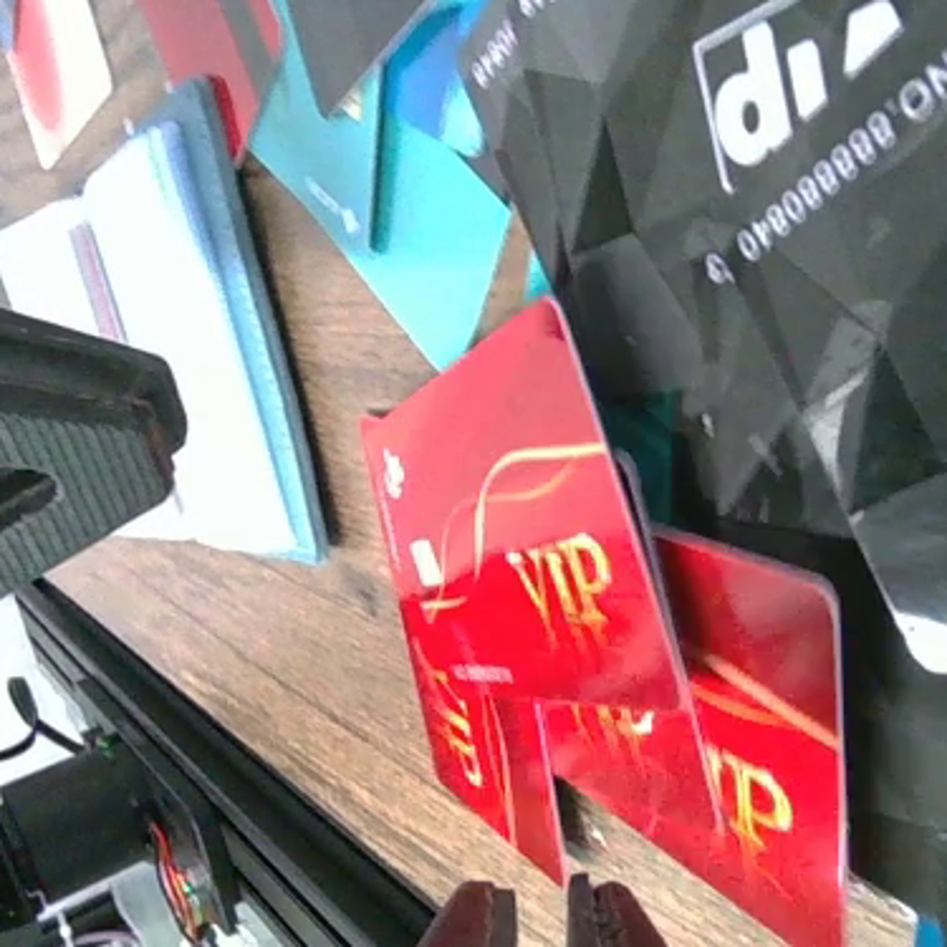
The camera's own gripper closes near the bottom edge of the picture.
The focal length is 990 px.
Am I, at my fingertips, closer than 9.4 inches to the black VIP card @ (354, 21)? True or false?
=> True
